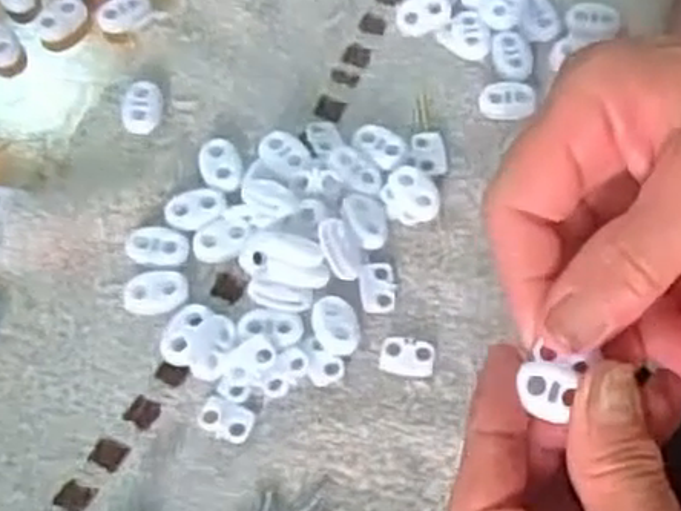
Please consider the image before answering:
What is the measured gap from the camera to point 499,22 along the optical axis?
41.2 centimetres

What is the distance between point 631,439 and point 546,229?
2.42 inches

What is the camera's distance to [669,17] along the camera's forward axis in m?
0.419

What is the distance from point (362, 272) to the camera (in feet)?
1.223

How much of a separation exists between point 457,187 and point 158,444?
0.458 ft

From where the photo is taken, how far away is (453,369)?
359 millimetres

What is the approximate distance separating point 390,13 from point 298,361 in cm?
15.3

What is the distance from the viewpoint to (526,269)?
0.289 metres

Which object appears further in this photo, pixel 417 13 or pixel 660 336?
pixel 417 13

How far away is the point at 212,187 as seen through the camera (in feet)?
1.281

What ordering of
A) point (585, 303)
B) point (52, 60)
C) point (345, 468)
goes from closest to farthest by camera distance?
point (585, 303) → point (345, 468) → point (52, 60)

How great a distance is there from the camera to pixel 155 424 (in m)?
0.357

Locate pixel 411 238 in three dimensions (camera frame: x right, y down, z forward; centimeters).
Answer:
(2.6, -0.6, 37.9)

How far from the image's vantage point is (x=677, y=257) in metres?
0.266

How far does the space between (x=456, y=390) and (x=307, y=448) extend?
0.054 m

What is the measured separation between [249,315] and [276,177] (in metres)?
0.053

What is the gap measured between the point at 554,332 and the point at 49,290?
0.189m

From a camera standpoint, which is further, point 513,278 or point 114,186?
point 114,186

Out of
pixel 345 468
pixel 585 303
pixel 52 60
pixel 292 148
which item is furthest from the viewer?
pixel 52 60

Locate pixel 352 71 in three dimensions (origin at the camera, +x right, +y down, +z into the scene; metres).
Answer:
(0.005, -0.073, 0.416)

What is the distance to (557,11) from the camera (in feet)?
1.362

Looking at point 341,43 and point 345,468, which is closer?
point 345,468

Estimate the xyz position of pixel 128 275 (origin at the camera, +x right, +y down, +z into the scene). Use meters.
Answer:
(-0.075, 0.007, 0.381)
